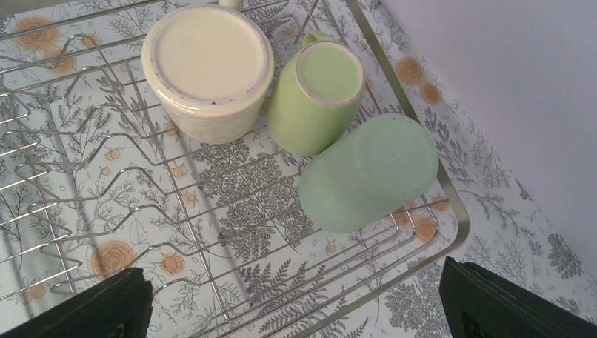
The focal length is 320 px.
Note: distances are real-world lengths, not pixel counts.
Input: The spot at pixel (251, 190) to the spot at pixel (560, 184), how far?
Output: around 13.9 inches
Input: what depth is the spot at pixel (560, 184) at
Output: around 14.3 inches
Input: Depth to the spot at pixel (104, 216), please.
Output: around 12.2 inches
Input: Give me the range from the camera to the spot at pixel (251, 190).
Output: around 13.5 inches
Input: Given 30 inches, is the spot at pixel (578, 165) nearer the camera than that?
Output: yes
Input: Depth check: which is nearer the camera, the spot at pixel (344, 170) or the spot at pixel (81, 64)?
Output: the spot at pixel (344, 170)
